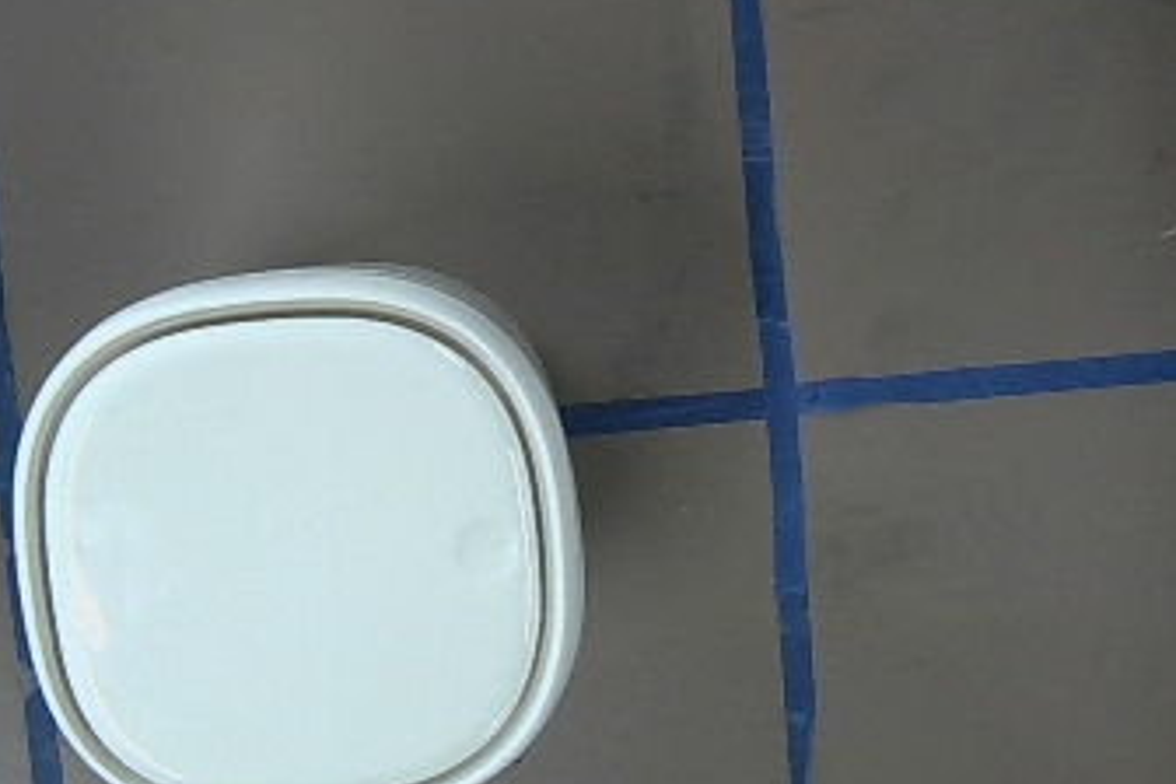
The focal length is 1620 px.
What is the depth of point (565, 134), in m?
0.502
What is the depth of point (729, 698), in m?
0.523
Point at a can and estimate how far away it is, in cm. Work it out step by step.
Pixel: (295, 547)
Endpoints: (18, 584), (577, 514)
Apparent size = sqrt((577 - 18)^2 + (584 - 514)^2) = 563 px
True size: about 13.5 cm
Depth = focal length * true size / apparent size = 1620 * 13.5 / 563 = 38.8 cm
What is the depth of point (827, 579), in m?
0.519
